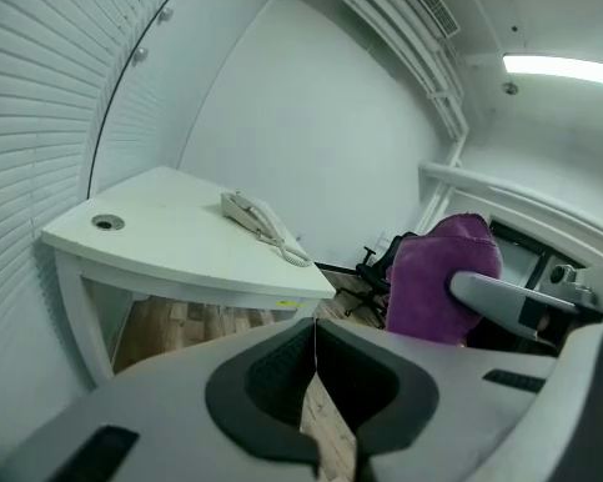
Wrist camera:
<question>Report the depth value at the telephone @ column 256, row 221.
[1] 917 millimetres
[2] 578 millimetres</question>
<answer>[2] 578 millimetres</answer>
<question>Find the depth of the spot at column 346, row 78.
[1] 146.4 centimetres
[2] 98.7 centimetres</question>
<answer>[1] 146.4 centimetres</answer>
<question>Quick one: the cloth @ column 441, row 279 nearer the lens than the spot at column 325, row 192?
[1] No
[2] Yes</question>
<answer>[2] Yes</answer>
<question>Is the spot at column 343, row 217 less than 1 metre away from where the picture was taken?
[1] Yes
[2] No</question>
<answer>[2] No</answer>
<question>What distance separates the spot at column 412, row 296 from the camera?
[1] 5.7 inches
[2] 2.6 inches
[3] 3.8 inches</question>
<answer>[1] 5.7 inches</answer>
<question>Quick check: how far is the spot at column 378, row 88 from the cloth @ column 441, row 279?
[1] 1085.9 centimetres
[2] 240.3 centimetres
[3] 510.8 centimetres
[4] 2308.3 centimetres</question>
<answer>[2] 240.3 centimetres</answer>
